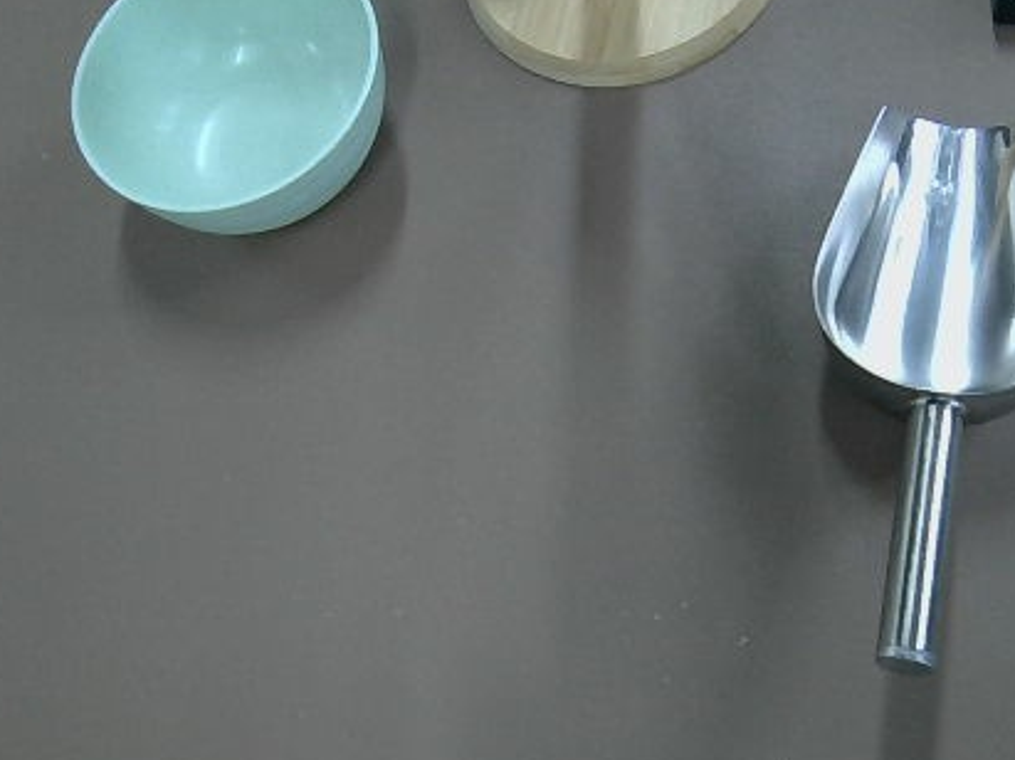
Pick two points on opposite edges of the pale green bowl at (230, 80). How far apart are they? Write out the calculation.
Physical span: about 13.6 cm
Opposite edges: (75, 85), (384, 85)
Span in the image = 384 - 75 = 309 px
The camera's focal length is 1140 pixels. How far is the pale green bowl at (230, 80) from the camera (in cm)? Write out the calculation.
Distance from the camera = focal length * physical span / span in the image = 1140 * 13.6 / 309 = 50.2 cm
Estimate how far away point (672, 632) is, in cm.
42.6
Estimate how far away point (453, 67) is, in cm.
52.1
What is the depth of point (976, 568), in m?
0.414
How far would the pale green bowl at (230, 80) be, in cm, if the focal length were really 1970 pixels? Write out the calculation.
Distance from the camera = focal length * physical span / span in the image = 1970 * 13.6 / 309 = 86.7 cm
